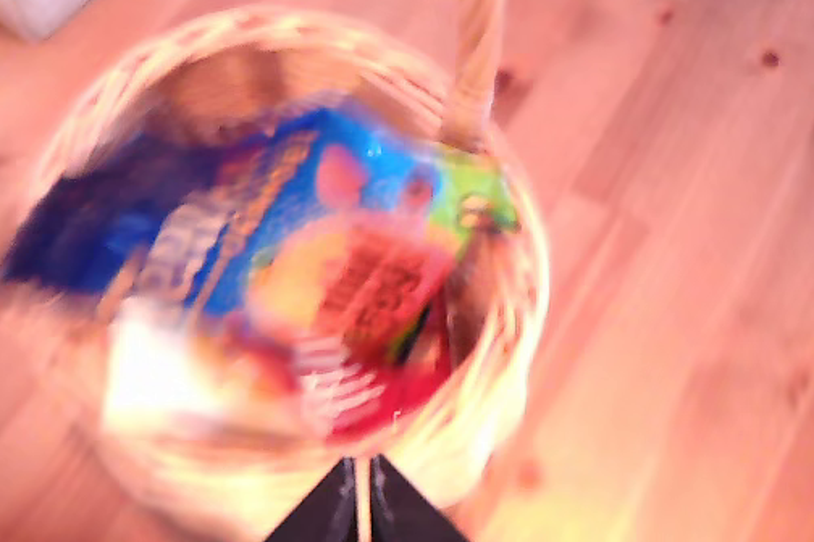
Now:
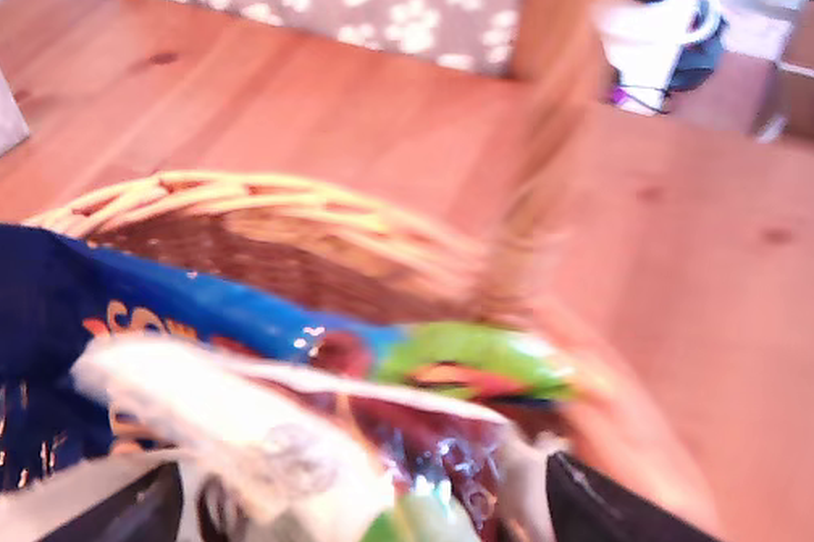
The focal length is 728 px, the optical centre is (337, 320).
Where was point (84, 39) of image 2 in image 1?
out of view
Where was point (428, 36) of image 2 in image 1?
out of view
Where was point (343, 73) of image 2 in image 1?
out of view
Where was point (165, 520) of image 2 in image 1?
on the gripper
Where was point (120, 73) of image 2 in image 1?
out of view
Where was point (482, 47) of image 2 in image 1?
out of view
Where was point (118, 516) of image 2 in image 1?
on the gripper
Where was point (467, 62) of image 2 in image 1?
out of view
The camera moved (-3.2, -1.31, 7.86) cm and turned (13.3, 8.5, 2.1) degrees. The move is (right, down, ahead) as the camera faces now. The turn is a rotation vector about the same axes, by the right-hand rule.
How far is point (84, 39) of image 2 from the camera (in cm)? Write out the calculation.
In image 1: out of view, so can't triangulate
Estimated depth ≈ 52.4 cm
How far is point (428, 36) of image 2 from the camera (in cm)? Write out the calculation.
In image 1: out of view, so can't triangulate
Estimated depth ≈ 47.5 cm
